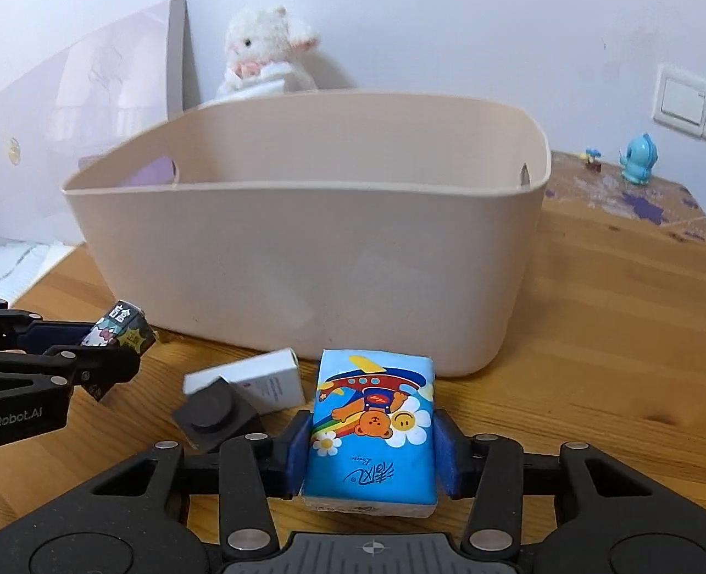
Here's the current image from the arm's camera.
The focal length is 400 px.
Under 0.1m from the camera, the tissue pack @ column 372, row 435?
No.
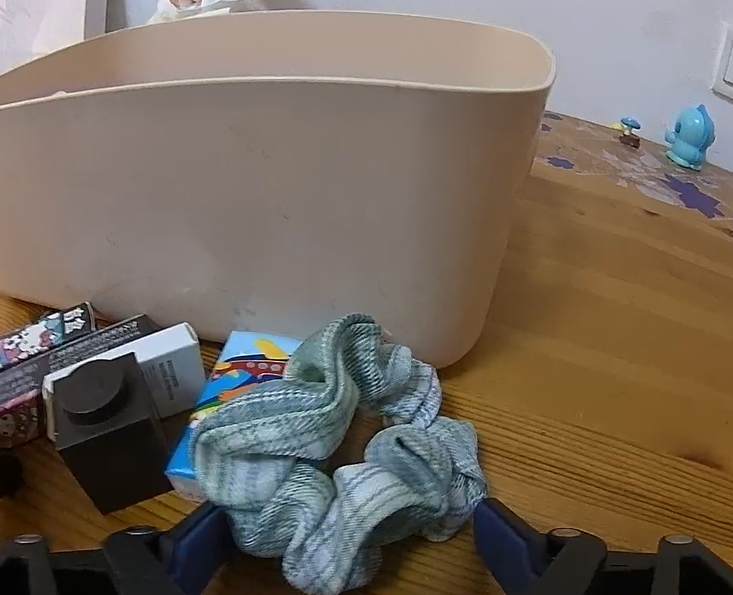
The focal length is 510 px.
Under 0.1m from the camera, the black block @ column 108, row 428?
No.
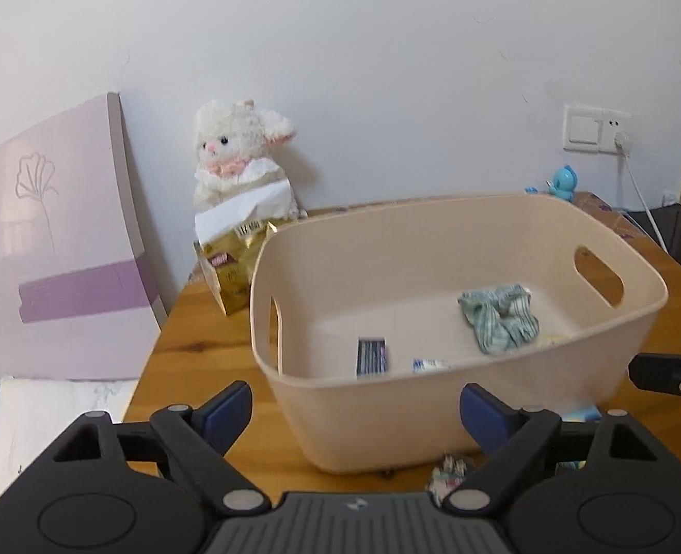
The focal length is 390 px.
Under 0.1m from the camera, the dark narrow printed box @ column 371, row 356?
No.
